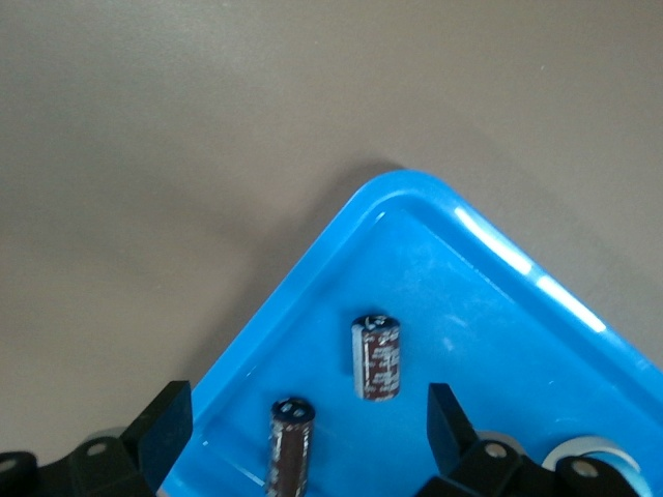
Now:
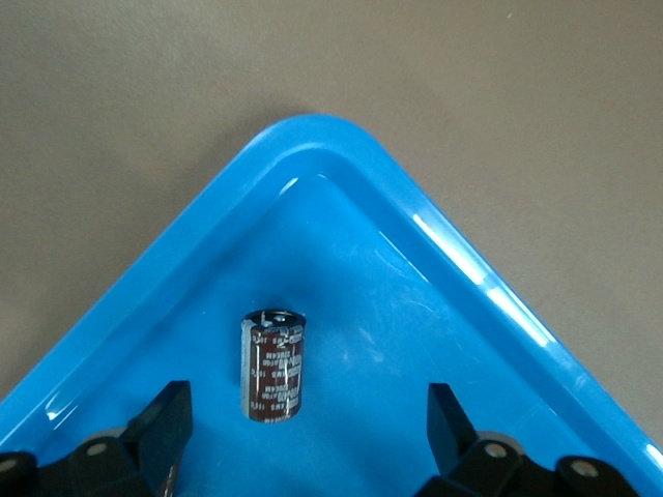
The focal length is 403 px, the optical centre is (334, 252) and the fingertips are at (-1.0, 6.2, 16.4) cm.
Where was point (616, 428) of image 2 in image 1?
out of view
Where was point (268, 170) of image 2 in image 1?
[364, 216]
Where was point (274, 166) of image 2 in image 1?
[368, 213]
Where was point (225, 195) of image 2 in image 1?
[334, 238]
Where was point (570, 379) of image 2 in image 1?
[629, 362]
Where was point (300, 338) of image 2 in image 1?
[397, 335]
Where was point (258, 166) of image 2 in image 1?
[357, 215]
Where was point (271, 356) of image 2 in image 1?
[378, 350]
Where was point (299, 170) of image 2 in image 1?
[386, 208]
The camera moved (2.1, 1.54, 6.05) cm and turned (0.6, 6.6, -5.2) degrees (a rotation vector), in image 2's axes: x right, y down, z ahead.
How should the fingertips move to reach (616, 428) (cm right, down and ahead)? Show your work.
Same point in image 1: out of view, so can't triangulate
Estimated depth ≈ 19.1 cm
Right of the camera = (x − centre x) × depth ÷ focal length = (616 − 334) × 19.1 ÷ 403 = 13.4 cm
Down from the camera = (y − centre y) × depth ÷ focal length = (428 − 252) × 19.1 ÷ 403 = 8.3 cm
From the fingertips = (right, down, depth) − fingertips = (13.4, 8.3, 19.1) − (-1.0, 6.2, 16.4) = (14.4, 2.1, 2.7) cm
Would closing now pinch that exact spot? no
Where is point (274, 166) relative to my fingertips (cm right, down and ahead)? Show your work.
Same point in image 1: (368, 213)
Lens distortion: small
Without the rotation = (368, 213) rotated by (-0.6, -6.6, 5.2) degrees = (325, 219)
Shift in y = 219 − 166 = 53 px
Pixels from centre = 219 − 252 = -33 px
Depth = (focal length × move down − pixels from centre × move ahead) ÷ shift = (403 × 1.54 − (-33) × 6.05) ÷ 53 = (620.62 − (-199.65)) ÷ 53 = 820.27 ÷ 53 = 15.5 cm
Right of the camera = (x − centre x) × depth ÷ focal length = (274 − 334) × 15.5 ÷ 403 = -2.3 cm
Down from the camera = (y − centre y) × depth ÷ focal length = (166 − 252) × 15.5 ÷ 403 = -3.3 cm
From the fingertips = (right, down, depth) − fingertips = (-2.3, -3.3, 15.5) − (-1.0, 6.2, 16.4) = (-1.3, -9.5, -0.9) cm
Would closing now pinch that exact spot? no
